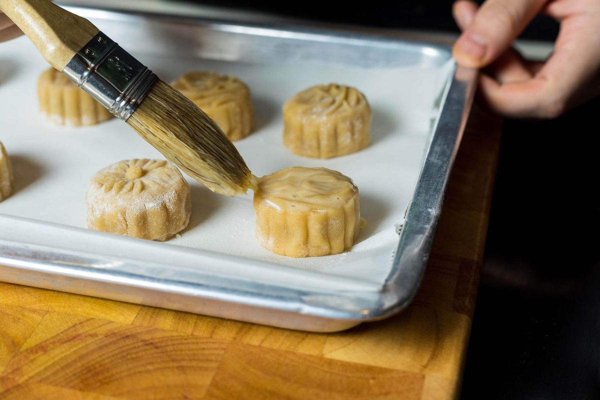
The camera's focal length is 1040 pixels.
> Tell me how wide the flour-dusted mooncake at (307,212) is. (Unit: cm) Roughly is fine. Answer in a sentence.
A grasp on the flour-dusted mooncake at (307,212) requires a jaw opening of about 5 cm.
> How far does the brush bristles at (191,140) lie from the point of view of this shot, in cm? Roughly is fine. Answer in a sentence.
Along the camera's viewing axis, the brush bristles at (191,140) is 47 cm out.
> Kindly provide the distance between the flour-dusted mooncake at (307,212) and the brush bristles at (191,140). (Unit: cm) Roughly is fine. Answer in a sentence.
The estimated distance from the brush bristles at (191,140) to the flour-dusted mooncake at (307,212) is 6 cm.
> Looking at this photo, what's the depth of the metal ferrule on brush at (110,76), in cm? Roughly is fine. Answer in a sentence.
The depth of the metal ferrule on brush at (110,76) is 46 cm.
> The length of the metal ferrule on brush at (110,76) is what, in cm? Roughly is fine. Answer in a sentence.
Lengthwise, the metal ferrule on brush at (110,76) comes in at around 4 cm.
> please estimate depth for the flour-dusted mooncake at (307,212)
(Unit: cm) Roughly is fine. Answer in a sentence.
In camera coordinates, the flour-dusted mooncake at (307,212) has a depth of 48 cm.
